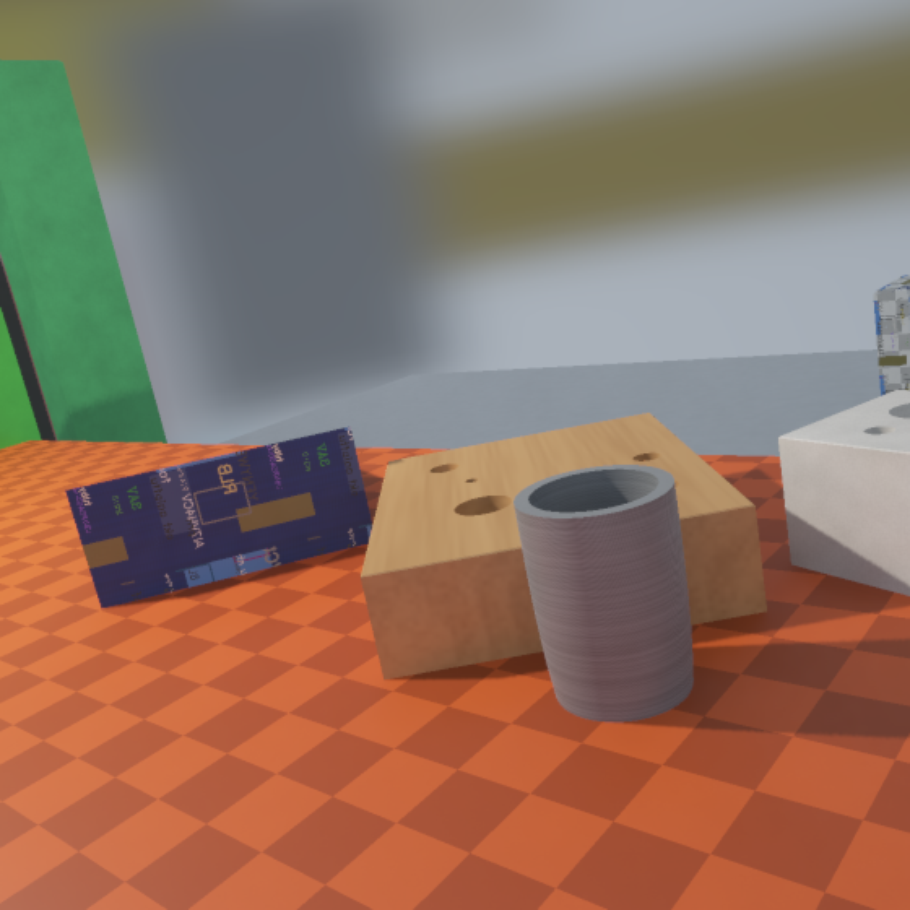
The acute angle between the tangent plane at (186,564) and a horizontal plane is 90 degrees.
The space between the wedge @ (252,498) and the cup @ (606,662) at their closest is 6.8 in.
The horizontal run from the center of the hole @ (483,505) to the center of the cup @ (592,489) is 3.4 in.
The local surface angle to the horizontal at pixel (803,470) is 90 degrees.
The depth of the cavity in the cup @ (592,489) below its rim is 2.3 in.
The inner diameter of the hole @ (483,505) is 0.9 in.
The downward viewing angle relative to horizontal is 14 degrees.
